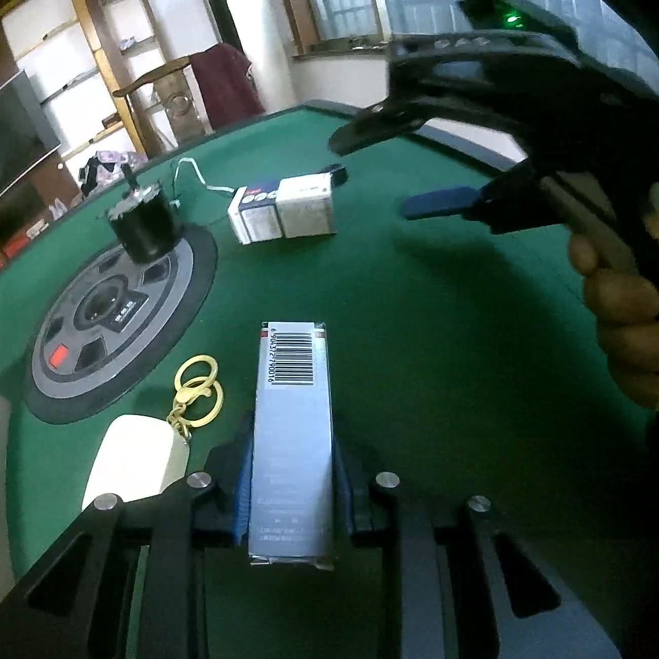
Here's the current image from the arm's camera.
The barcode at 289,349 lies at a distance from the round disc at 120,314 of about 17.0 centimetres.
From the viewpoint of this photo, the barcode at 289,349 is 12.2 centimetres away.
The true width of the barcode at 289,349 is 1.7 centimetres.
